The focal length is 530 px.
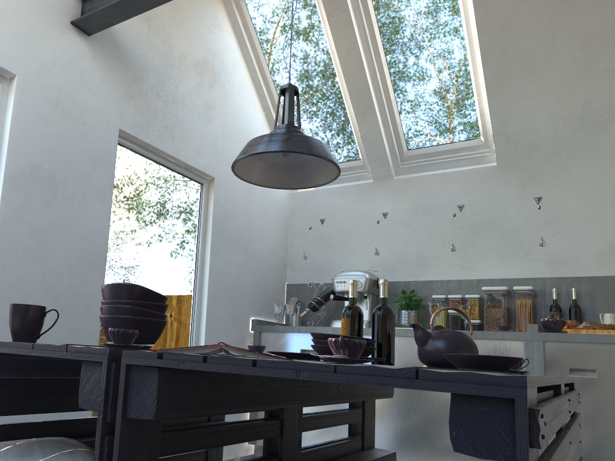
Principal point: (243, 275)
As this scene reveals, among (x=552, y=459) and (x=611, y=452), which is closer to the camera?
(x=552, y=459)

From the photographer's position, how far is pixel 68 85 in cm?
293

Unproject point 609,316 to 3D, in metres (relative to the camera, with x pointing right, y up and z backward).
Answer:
(2.25, -0.25, -3.22)

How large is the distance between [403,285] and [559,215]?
1.20m

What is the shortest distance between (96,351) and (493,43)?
355 cm

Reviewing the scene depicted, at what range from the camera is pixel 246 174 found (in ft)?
7.21

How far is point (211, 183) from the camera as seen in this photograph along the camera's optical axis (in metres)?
4.04

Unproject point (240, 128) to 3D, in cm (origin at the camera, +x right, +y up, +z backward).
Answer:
(0, 122, -435)

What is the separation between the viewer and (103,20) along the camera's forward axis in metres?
2.91

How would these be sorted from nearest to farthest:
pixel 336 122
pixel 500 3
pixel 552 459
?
1. pixel 552 459
2. pixel 500 3
3. pixel 336 122

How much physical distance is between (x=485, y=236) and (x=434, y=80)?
124cm

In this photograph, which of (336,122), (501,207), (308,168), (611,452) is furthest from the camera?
(336,122)

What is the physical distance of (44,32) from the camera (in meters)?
2.81

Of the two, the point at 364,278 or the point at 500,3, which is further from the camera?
the point at 364,278

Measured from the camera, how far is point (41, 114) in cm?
278

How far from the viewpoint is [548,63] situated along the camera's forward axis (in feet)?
11.4

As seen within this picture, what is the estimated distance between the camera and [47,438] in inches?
64.3

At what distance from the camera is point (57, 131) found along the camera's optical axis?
286 cm

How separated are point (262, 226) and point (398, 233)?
114cm

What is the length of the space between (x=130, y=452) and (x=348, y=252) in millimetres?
3713

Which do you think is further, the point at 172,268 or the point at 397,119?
the point at 397,119

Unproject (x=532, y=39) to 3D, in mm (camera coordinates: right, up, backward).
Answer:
(1899, 1530, -3413)

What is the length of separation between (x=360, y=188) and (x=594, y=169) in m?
1.71
